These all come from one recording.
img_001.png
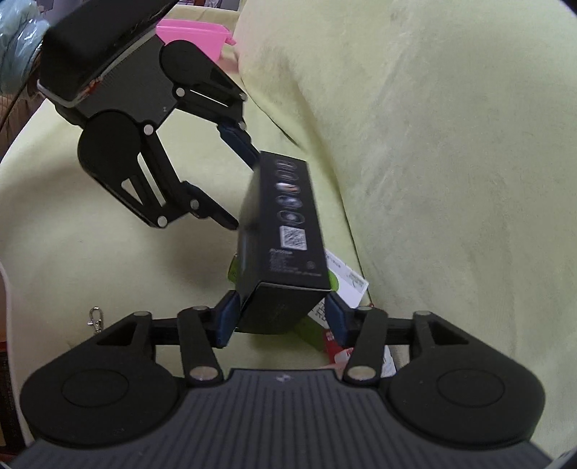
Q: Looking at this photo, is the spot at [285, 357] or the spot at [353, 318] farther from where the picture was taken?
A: the spot at [285, 357]
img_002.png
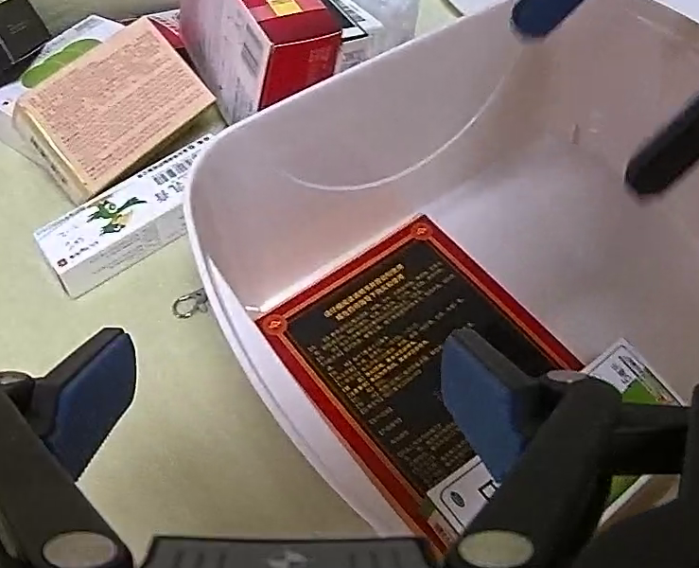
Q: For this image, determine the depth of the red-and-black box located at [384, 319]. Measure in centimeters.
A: 34.1 cm
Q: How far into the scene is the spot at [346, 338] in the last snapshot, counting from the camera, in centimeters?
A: 33.6 cm
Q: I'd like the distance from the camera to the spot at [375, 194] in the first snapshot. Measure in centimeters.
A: 29.4 cm
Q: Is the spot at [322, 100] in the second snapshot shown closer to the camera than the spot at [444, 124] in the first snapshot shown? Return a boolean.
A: false
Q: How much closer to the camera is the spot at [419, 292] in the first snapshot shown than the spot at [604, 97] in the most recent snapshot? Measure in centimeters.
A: 17.0 cm
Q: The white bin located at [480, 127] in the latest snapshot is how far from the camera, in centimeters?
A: 38.8 cm
